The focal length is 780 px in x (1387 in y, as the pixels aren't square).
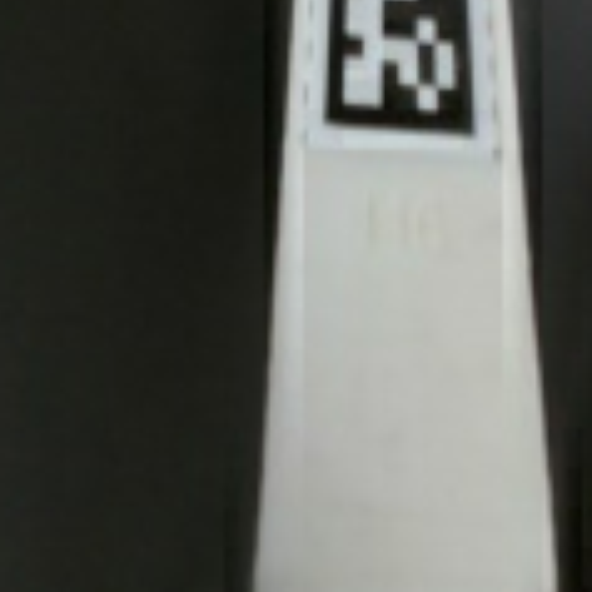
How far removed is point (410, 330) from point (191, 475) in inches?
5.22

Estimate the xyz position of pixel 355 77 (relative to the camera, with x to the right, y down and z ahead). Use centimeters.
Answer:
(0.8, -1.6, 10.0)

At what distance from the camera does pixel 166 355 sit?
0.702ft

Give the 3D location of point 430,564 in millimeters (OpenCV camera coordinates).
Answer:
(14, 16, 81)

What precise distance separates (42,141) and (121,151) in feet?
0.07

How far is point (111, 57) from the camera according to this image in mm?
218

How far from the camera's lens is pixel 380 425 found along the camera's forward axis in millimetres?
86

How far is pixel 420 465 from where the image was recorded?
84mm

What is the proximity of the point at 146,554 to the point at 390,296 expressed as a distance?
13.7 centimetres

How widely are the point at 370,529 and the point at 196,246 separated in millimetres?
138

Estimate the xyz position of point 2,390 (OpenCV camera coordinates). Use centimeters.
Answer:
(-7.7, 1.4, 21.5)

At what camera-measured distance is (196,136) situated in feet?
0.71

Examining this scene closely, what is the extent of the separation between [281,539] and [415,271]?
24 mm

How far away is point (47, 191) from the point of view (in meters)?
0.22

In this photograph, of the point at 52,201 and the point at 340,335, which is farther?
the point at 52,201

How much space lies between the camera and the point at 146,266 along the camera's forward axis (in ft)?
0.70

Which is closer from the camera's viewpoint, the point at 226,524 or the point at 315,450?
the point at 315,450

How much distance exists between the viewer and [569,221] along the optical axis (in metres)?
0.21

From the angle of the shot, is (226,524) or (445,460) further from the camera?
(226,524)

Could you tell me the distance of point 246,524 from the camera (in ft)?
0.69

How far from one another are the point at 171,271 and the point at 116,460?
32mm
